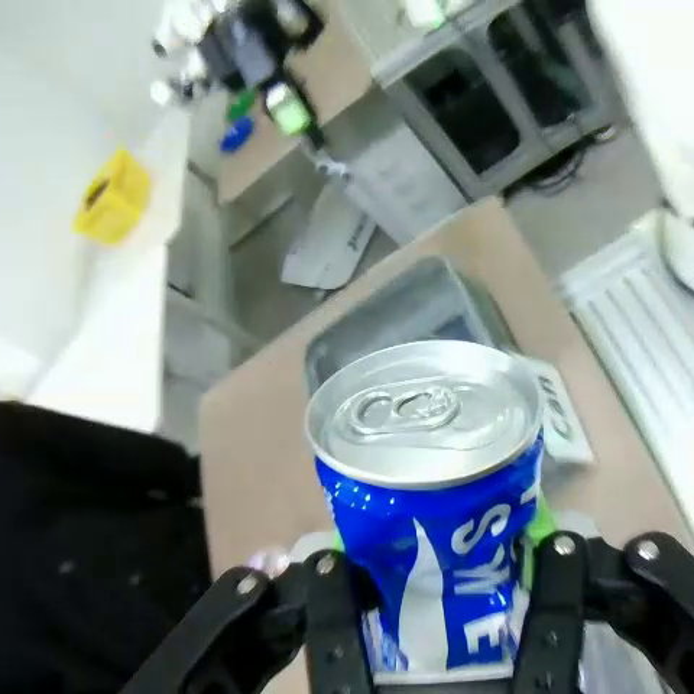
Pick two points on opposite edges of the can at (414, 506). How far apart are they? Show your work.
Actual span ≈ 4.5 cm
Opposite edges: (330, 506), (535, 506)
Span in pixels = 535 − 330 = 205 px
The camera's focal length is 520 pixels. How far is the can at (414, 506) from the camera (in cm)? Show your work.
Distance = focal length × actual span / span in pixels = 520 × 4.5 / 205 = 11.4 cm
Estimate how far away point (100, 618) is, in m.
0.523
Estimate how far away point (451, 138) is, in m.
1.615
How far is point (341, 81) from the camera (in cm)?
142.9
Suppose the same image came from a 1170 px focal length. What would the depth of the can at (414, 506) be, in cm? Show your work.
Distance = focal length × actual span / span in pixels = 1170 × 4.5 / 205 = 25.7 cm
